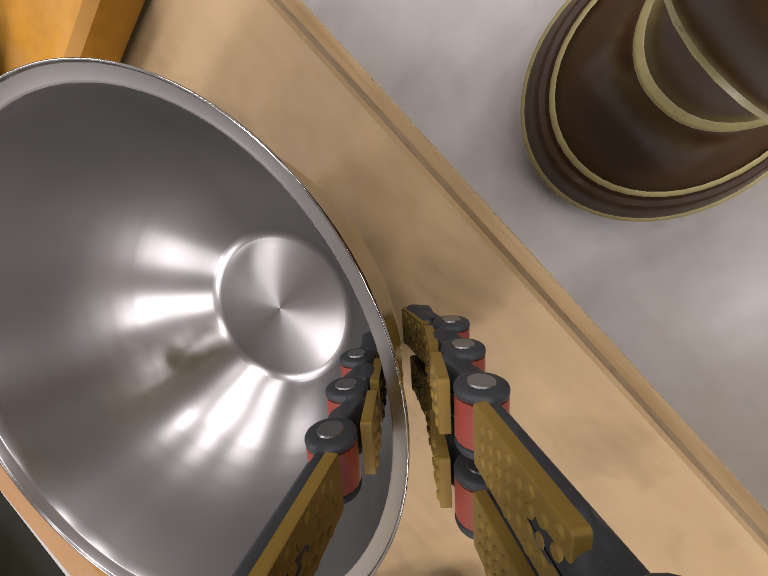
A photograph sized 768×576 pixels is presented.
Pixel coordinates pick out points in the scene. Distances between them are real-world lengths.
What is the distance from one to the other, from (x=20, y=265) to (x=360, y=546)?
0.241 meters

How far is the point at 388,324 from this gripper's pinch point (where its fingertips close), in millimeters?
32

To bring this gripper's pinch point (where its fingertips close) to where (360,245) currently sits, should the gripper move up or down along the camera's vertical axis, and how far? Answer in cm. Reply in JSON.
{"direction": "up", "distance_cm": 5.1}

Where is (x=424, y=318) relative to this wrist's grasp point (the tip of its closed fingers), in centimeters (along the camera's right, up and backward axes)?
(0.8, 2.1, 1.2)

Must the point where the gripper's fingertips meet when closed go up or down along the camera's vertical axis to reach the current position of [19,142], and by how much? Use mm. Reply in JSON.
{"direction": "up", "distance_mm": 99}

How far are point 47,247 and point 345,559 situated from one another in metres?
0.239

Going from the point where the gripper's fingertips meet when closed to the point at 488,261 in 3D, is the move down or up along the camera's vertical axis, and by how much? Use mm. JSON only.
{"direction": "up", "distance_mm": 51}

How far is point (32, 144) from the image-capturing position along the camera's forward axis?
0.168 m

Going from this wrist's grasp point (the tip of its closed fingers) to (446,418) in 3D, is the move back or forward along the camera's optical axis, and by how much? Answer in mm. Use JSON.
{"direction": "back", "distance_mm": 60}

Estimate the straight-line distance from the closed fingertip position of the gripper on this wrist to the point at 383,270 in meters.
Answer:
0.117

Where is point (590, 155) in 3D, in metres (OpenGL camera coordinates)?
(0.415, 0.266, -0.735)

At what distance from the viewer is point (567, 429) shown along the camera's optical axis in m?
0.253

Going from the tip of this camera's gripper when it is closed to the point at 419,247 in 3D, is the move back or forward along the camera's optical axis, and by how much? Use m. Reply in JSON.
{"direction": "forward", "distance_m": 0.093}

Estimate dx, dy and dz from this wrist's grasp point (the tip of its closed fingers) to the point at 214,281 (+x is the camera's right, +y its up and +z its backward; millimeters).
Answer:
(-140, 39, -118)

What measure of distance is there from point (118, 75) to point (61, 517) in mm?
243

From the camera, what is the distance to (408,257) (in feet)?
0.863

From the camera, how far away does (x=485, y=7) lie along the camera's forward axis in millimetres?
932

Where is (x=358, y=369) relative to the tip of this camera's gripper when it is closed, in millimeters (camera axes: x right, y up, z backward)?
(-19, 2, 22)

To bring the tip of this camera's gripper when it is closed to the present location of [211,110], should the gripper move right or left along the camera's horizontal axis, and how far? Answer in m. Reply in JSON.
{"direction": "left", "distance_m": 0.063}

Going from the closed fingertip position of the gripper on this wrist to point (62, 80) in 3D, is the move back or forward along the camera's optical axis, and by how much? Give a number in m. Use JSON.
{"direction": "back", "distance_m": 0.035}
